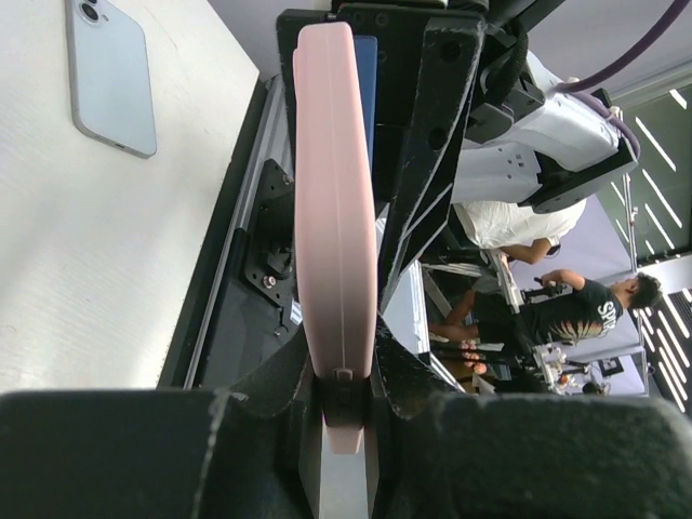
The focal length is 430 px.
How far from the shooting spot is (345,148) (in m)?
0.075

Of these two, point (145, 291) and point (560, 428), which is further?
point (145, 291)

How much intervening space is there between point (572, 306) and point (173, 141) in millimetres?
2710

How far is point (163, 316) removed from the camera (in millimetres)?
336

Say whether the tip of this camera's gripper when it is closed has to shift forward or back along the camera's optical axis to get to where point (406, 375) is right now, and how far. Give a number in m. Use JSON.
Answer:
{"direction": "back", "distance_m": 0.064}

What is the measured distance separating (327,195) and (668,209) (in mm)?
4588

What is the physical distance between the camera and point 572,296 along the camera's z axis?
2.592 metres

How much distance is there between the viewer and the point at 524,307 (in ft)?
9.127

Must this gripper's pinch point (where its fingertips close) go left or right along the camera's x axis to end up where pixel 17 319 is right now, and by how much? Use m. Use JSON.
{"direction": "left", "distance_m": 0.190}

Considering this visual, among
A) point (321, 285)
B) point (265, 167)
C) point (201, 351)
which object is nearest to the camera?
point (321, 285)

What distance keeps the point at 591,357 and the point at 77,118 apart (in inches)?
172.87

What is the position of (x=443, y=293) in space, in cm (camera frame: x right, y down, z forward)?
(75.9, 21.7, 337.6)

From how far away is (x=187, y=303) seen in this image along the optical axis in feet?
1.200

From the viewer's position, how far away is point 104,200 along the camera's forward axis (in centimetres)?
31.8

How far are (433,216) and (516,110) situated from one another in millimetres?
145

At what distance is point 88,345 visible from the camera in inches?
10.82

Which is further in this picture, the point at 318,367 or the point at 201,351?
the point at 201,351

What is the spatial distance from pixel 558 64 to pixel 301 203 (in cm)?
82.6

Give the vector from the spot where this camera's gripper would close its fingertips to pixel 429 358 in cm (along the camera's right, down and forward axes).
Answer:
(16.0, 16.2, 67.4)

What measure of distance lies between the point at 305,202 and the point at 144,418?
4.5 centimetres

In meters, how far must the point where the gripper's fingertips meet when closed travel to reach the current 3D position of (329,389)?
0.058

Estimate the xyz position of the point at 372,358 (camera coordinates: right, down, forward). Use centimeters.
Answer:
(0.5, 2.1, 9.5)

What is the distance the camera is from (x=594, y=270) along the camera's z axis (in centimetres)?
350.6

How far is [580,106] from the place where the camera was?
0.393 metres

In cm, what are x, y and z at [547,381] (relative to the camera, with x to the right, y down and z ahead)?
(139.3, 80.3, 294.5)

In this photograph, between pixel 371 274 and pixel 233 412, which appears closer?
pixel 233 412

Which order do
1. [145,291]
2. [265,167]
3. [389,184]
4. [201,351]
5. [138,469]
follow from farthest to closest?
[265,167]
[201,351]
[145,291]
[389,184]
[138,469]
